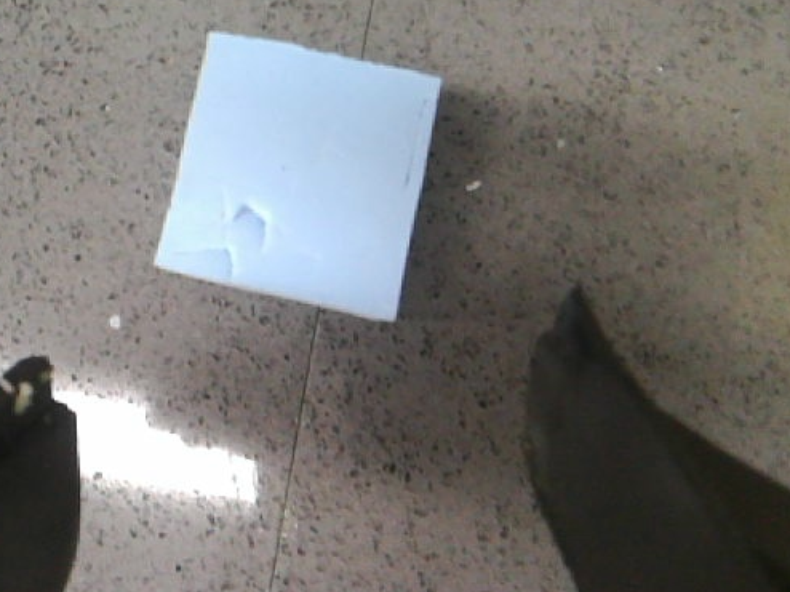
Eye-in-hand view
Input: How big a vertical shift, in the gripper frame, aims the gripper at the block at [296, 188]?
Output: up 4 millimeters
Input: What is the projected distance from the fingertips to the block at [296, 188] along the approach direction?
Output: 84 millimeters
